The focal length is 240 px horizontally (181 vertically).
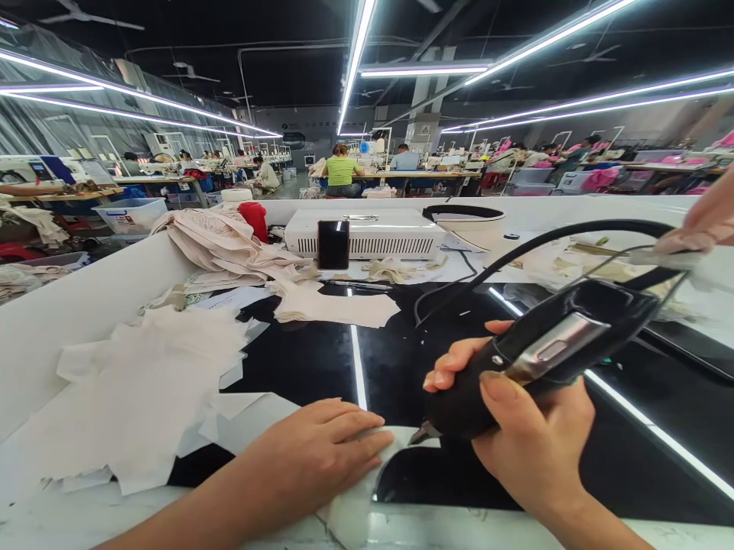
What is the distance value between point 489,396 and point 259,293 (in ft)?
1.340

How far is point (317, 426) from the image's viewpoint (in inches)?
7.86

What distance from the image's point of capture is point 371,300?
0.458 metres

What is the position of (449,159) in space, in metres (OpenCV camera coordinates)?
(0.974, -1.882, 3.175)

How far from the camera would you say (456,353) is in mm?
183

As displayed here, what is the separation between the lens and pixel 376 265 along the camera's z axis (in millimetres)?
583

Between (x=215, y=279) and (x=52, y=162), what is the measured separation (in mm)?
2507

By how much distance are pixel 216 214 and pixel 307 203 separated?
331 millimetres

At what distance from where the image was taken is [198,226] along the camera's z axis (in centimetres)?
44.6

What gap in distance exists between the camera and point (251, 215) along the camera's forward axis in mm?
595

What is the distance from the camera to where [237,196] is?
25.90 inches

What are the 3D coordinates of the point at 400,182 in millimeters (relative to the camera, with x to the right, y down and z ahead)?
(425, -1672, 3370)

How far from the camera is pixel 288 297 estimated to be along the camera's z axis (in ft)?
1.363

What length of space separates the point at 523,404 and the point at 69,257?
2365 millimetres

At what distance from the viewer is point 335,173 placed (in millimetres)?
2630

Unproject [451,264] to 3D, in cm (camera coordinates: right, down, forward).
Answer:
(20.5, -3.7, 65.8)
